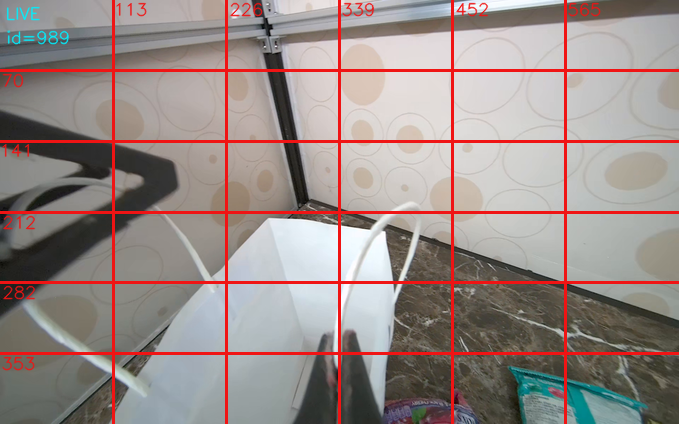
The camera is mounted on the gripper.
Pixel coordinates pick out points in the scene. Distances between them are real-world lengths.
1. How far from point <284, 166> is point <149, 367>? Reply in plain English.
The segment joining point <149, 367> and point <284, 166> has a length of 0.589 m.
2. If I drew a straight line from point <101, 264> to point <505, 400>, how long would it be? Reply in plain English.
Taking depth into account, point <101, 264> and point <505, 400> are 0.645 m apart.
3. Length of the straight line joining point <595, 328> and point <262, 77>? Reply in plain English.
The estimated distance from point <262, 77> to point <595, 328> is 0.785 m.
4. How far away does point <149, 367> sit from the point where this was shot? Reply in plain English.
As far as I can tell, point <149, 367> is 0.148 m from the camera.
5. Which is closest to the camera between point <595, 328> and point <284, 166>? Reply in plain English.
Of point <595, 328> and point <284, 166>, the one in front from the camera's view is point <595, 328>.
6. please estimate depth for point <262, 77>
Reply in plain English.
Point <262, 77> sits 0.564 m from the camera.
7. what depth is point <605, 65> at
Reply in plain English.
The estimated depth of point <605, 65> from the camera is 0.309 m.
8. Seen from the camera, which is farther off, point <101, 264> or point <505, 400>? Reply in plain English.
Between point <101, 264> and point <505, 400>, the more distant from the lens is point <101, 264>.
